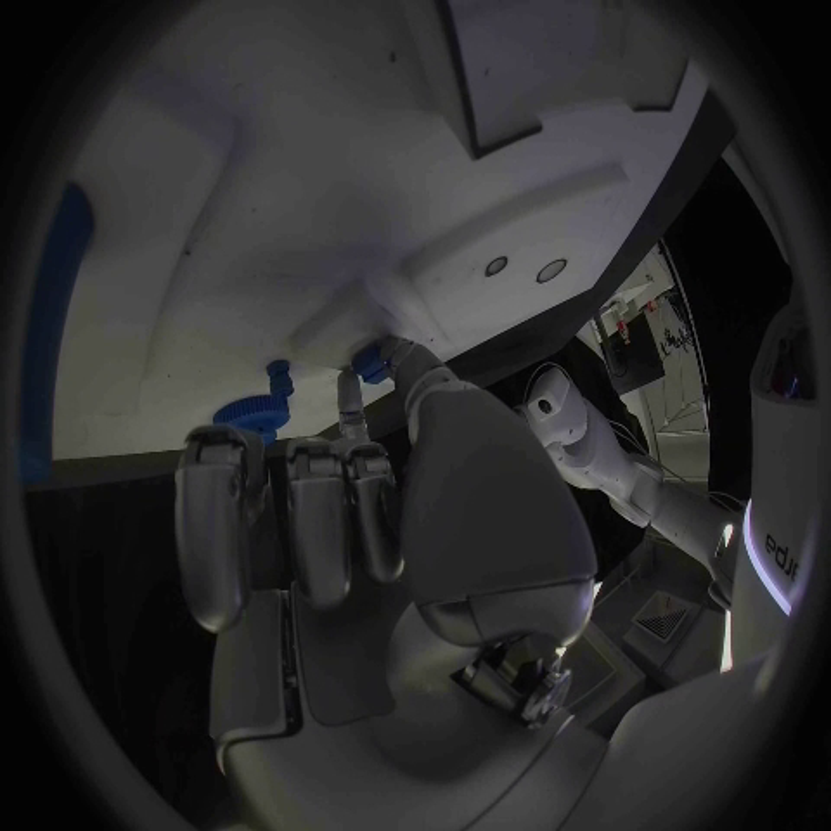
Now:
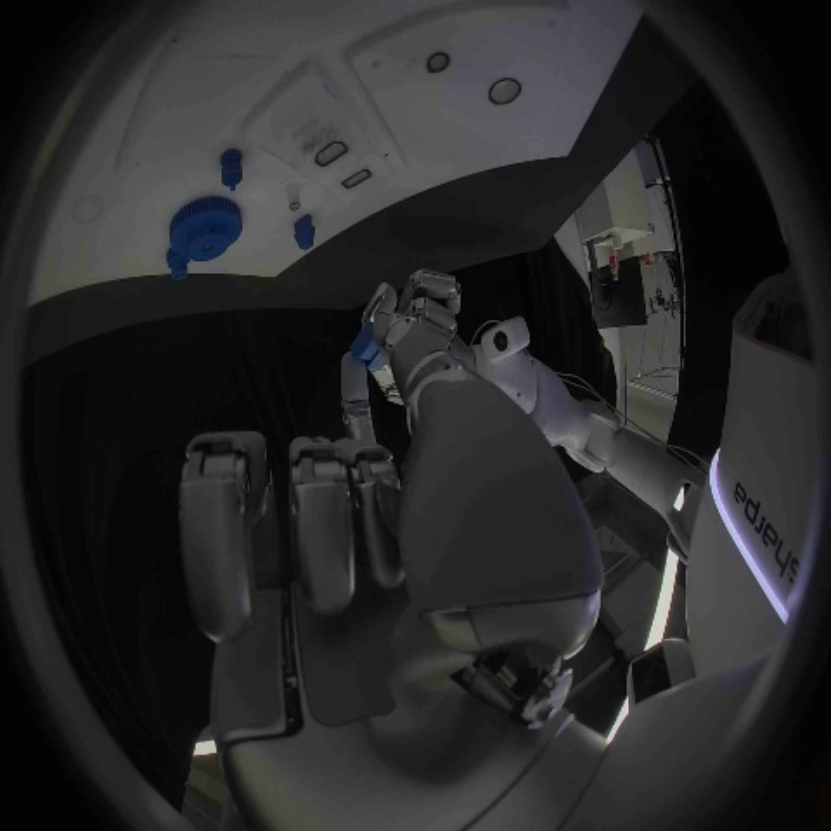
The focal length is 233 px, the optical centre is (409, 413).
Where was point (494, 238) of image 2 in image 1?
[519, 360]
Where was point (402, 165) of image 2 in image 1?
[446, 343]
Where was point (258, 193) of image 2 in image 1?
[306, 387]
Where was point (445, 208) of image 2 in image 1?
[479, 357]
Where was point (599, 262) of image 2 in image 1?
[608, 330]
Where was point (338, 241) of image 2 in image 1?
[378, 402]
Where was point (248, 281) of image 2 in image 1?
[289, 440]
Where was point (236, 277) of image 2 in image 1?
[278, 439]
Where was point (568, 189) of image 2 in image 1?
[588, 306]
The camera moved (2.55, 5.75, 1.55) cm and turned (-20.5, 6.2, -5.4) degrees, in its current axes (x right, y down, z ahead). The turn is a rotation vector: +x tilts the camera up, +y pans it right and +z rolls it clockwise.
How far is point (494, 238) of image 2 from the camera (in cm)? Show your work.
In image 1: (519, 360)
Lens distortion: too large to triangulate
Depth ≈ 39.6 cm
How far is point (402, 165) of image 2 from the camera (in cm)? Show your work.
In image 1: (446, 343)
Lens distortion: too large to triangulate
Depth ≈ 15.7 cm
